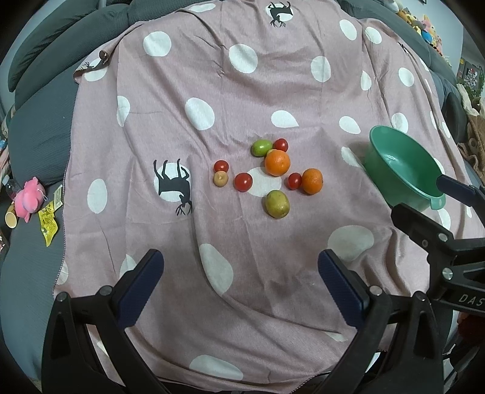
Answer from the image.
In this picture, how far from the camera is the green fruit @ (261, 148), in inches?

around 13.7 inches

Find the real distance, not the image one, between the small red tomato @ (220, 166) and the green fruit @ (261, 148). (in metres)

around 0.087 metres

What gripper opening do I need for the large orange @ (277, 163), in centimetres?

around 4.6 centimetres

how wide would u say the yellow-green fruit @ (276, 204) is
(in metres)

around 0.036 metres

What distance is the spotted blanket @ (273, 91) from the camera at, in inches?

around 14.3 inches

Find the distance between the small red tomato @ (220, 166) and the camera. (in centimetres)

around 32.8 centimetres

